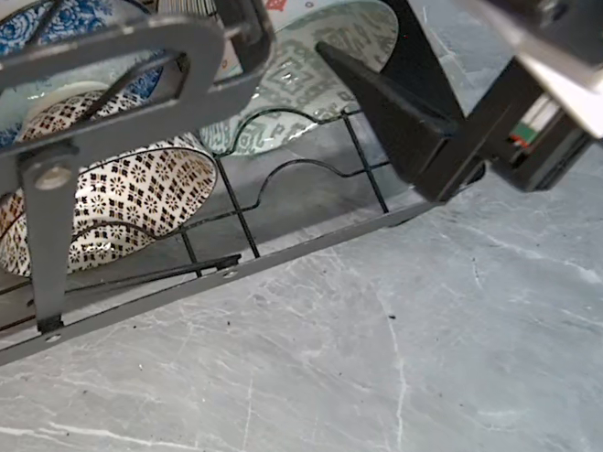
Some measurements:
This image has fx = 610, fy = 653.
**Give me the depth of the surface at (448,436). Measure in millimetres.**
The depth is 407 mm.

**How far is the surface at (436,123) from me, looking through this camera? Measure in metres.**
0.240 m, roughly.

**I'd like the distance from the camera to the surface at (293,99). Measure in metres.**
Its depth is about 0.401 m.

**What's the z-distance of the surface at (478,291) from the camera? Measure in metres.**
The surface at (478,291) sits about 0.443 m away.

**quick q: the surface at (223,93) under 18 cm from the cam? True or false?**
True

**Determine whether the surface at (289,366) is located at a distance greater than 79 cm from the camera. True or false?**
False

